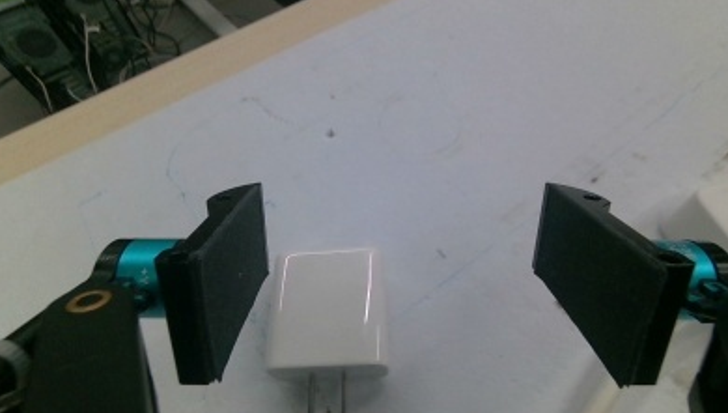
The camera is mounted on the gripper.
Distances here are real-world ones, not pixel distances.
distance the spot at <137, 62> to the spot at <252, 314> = 1.567 metres
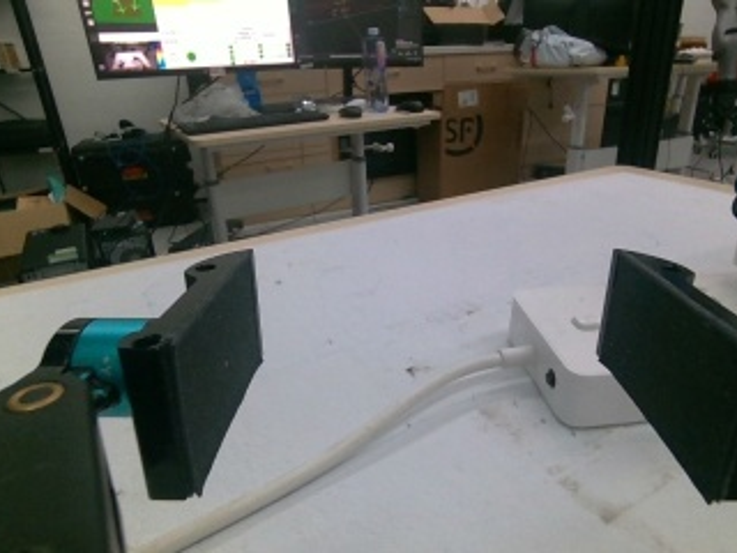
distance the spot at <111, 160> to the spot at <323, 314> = 2.551 metres
